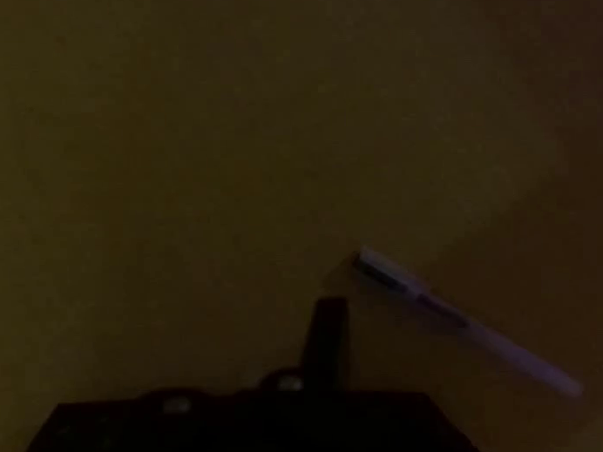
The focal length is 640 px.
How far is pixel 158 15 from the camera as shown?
12.13 inches

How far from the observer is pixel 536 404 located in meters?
0.324

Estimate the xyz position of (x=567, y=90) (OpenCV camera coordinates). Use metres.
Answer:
(0.136, -0.070, 0.315)

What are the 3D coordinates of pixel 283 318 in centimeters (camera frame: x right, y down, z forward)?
(-0.8, 4.5, 31.7)

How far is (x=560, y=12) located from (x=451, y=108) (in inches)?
2.94

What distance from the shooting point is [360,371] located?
1.048 feet

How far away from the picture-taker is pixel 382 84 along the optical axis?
1.024 feet

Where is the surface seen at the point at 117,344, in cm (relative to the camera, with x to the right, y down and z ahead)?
(-8.5, 5.6, 31.5)

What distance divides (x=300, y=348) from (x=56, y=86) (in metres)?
0.162

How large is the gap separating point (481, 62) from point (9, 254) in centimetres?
23.8

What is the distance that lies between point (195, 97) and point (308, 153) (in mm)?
57

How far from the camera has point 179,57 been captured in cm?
30.9

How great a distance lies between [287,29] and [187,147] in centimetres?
7.2

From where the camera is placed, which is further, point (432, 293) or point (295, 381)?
point (432, 293)

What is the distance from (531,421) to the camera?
324mm

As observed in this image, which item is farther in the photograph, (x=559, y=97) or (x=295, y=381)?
(x=559, y=97)

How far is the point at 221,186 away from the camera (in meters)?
0.312

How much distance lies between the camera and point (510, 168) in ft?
1.039

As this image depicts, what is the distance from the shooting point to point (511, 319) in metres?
0.321

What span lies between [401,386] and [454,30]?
0.180 metres

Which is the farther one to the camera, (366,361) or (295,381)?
(366,361)
